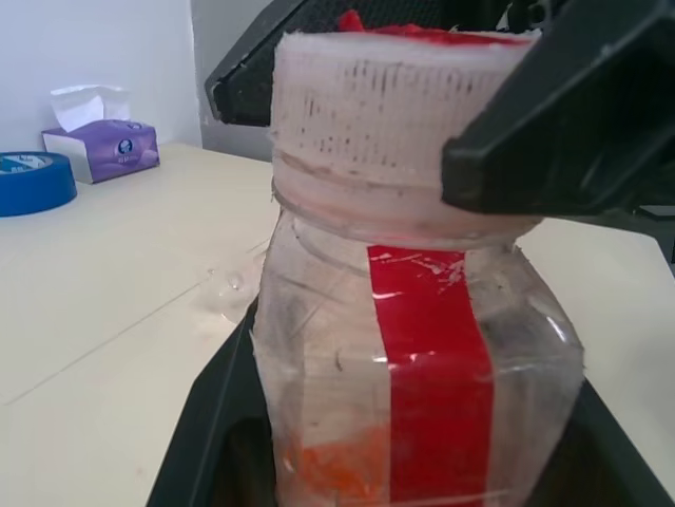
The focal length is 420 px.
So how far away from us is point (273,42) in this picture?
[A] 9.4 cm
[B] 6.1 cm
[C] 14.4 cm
B
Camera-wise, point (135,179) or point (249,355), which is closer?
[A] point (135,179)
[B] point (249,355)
B
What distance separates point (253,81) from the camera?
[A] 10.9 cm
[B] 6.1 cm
B
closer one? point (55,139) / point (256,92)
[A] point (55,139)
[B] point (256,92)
B
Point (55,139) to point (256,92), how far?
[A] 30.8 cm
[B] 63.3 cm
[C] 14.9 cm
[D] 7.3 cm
B
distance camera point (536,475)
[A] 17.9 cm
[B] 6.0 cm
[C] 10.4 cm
B
